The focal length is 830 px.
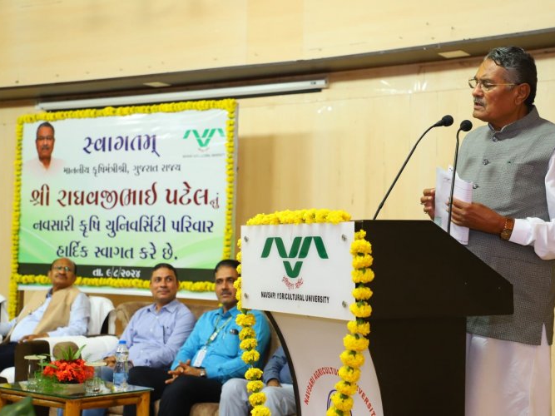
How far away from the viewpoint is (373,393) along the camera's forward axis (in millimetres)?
2165

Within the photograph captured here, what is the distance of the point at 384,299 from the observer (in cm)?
203

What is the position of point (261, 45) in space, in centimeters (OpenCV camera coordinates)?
(-12, -119, 604)

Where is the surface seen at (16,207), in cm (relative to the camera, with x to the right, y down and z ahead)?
(-217, 0, 691)

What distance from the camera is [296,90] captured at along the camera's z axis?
5.94 m

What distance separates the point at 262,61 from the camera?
6014 millimetres

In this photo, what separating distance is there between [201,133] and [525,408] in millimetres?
4104

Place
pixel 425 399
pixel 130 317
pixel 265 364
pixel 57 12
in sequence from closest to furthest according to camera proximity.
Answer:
pixel 425 399
pixel 265 364
pixel 130 317
pixel 57 12

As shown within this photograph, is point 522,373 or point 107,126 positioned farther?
point 107,126

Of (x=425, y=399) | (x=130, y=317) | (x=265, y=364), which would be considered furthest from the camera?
(x=130, y=317)

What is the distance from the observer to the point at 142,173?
250 inches

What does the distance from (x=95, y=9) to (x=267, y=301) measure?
516 centimetres

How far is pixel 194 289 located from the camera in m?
5.94

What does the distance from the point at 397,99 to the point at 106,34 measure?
2.66 meters

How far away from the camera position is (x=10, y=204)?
740 centimetres

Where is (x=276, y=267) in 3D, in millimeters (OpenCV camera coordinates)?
(-2, 168, 2346)

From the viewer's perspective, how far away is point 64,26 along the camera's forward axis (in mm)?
7076

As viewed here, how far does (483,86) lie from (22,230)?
520 centimetres

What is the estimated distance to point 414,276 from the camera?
2.06m

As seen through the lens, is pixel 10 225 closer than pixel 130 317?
No

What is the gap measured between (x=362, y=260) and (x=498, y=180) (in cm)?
64

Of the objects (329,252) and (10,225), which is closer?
(329,252)

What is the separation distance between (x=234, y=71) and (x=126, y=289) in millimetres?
1840
